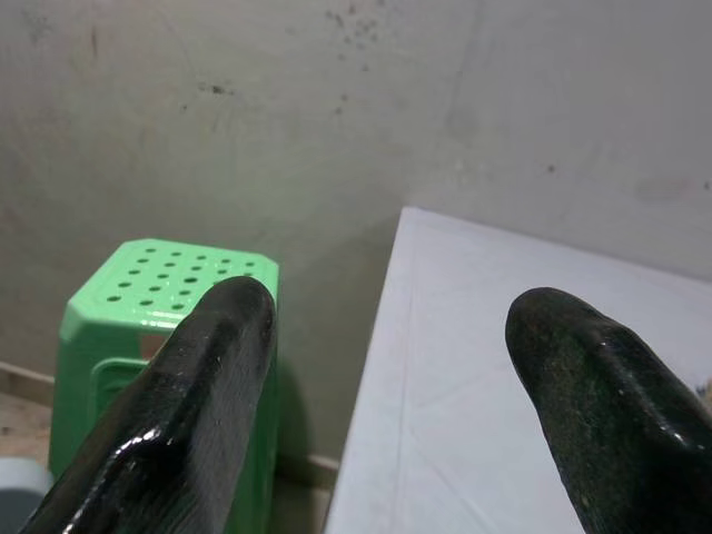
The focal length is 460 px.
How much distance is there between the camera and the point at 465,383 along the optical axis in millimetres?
317

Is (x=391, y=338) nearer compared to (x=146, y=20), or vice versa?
(x=391, y=338)

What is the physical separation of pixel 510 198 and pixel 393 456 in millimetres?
697

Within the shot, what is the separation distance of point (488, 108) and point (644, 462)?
2.646 ft

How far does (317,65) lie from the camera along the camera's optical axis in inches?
29.85

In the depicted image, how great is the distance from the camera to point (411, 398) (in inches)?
11.26

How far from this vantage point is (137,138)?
823mm

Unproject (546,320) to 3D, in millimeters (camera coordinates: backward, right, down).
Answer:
(-86, 35, 10)

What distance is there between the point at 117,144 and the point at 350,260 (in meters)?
0.481

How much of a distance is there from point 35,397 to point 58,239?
1.448ft

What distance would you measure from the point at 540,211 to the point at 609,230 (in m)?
0.142

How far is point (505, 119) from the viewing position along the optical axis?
79.8 centimetres

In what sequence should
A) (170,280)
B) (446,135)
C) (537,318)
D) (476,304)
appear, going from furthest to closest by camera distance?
1. (446,135)
2. (170,280)
3. (476,304)
4. (537,318)

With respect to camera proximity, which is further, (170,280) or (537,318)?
(170,280)

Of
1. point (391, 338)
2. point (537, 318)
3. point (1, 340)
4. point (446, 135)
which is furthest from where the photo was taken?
point (1, 340)

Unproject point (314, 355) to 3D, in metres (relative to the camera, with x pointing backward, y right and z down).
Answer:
(-0.926, -0.095, 0.181)

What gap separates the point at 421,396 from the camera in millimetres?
291

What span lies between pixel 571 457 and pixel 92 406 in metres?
0.651

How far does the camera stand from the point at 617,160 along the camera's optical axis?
0.839 meters

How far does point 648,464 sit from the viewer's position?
0.060 meters

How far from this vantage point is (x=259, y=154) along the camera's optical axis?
31.92 inches

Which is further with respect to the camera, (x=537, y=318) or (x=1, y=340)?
(x=1, y=340)

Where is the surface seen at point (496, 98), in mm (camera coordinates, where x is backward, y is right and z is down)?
(-782, 235, -291)
